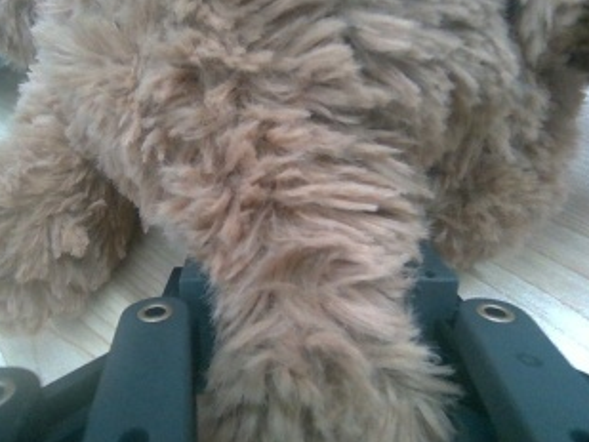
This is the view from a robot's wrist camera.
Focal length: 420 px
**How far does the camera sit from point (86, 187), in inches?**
3.8 inches or so.

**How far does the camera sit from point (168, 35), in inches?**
2.8 inches or so.

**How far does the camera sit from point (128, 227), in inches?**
5.0 inches or so.

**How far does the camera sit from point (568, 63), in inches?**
3.3 inches or so.

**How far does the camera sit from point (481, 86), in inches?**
3.0 inches or so.

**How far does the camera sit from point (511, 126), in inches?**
3.3 inches or so.

